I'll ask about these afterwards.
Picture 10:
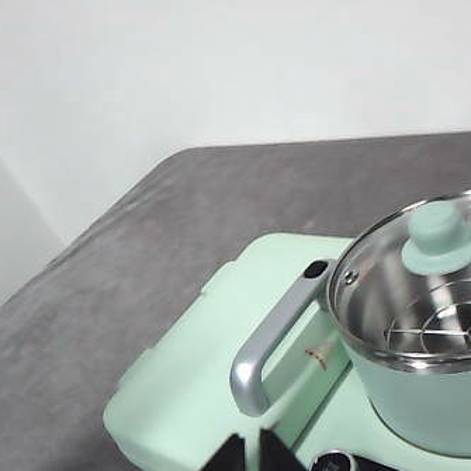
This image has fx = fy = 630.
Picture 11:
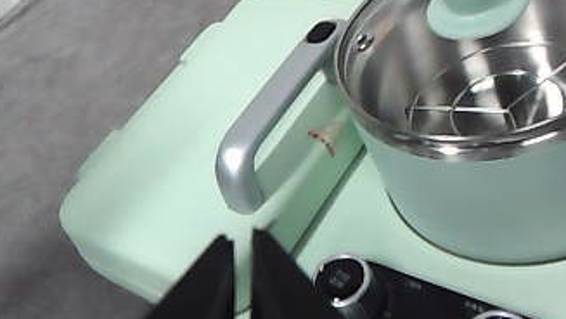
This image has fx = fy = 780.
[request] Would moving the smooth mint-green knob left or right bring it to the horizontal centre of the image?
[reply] Left
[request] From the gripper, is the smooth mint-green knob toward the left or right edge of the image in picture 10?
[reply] Right
